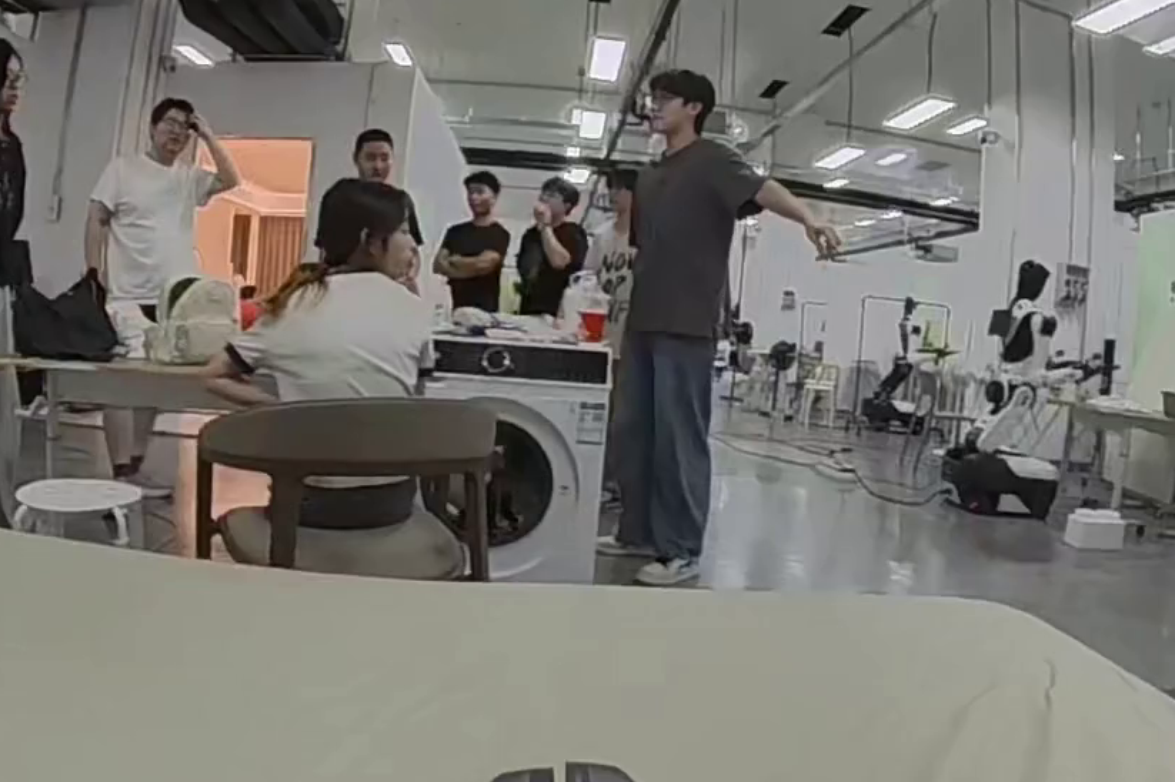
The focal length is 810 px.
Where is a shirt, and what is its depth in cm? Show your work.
Pixel: (694, 197)
Opposite edges: (652, 334), (711, 139)
Span in the image = √((711 - 652)² + (334 - 139)²) = 204 px
True span ≈ 74.4 cm
Distance = focal length · true span / span in the image = 810 · 74.4 / 204 = 295.4 cm
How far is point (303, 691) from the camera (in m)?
0.658
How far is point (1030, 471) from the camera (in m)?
4.374
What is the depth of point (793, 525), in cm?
400.7
